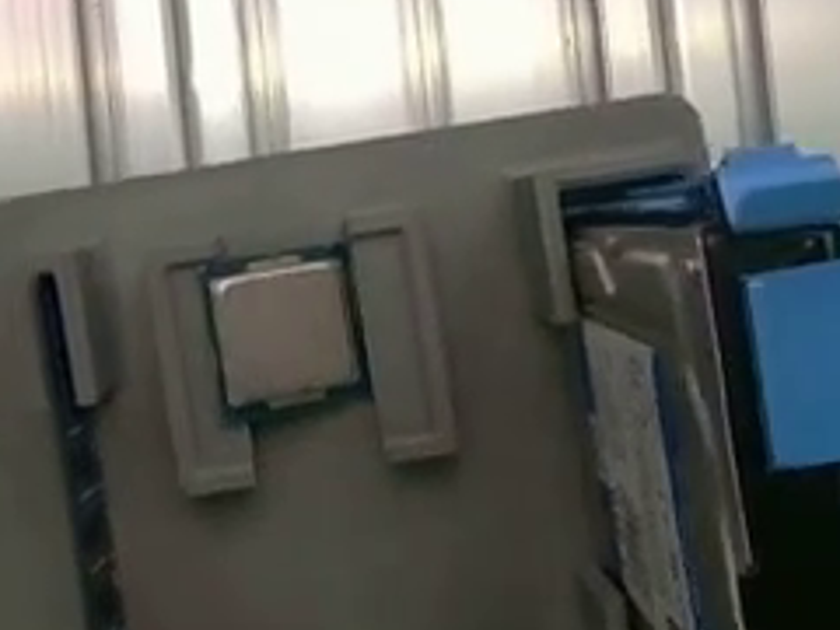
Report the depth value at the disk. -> 0.227m
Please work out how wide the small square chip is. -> 0.032m
